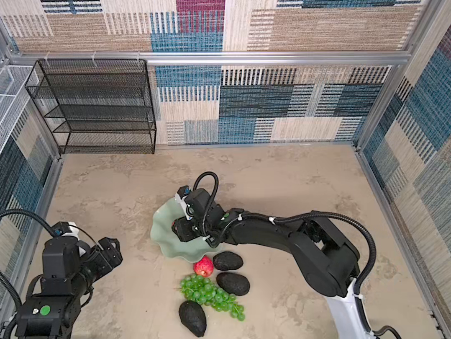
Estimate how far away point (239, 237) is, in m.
0.71
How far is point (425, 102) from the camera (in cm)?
91.5
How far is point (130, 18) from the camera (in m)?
0.88
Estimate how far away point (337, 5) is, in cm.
86.9
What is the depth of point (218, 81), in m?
1.06
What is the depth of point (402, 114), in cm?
102.6
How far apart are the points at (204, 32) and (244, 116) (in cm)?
35.4
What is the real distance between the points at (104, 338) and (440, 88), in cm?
111.0
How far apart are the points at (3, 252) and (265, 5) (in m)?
1.02
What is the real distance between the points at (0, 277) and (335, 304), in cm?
61.0
